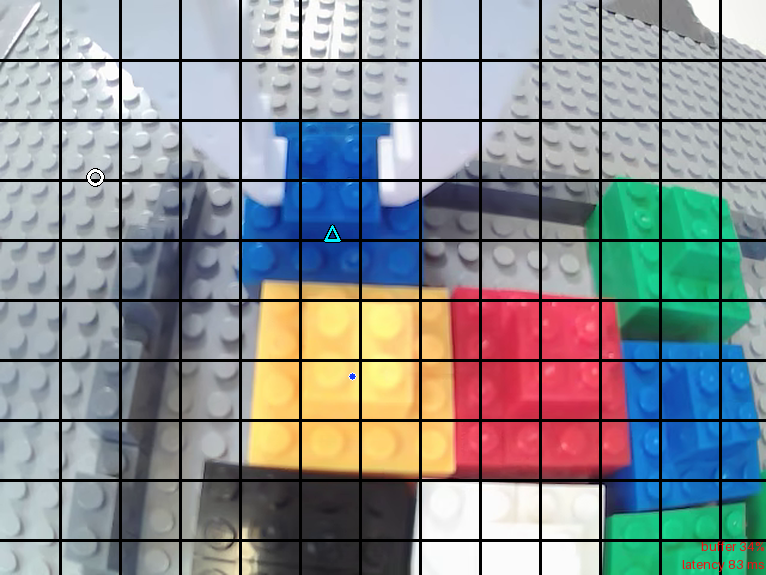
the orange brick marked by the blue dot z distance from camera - 3.8 inches.
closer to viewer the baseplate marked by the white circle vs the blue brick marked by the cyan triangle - The blue brick.
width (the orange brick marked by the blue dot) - 1.3 inches.
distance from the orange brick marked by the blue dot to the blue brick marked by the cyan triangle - 1.2 inches.
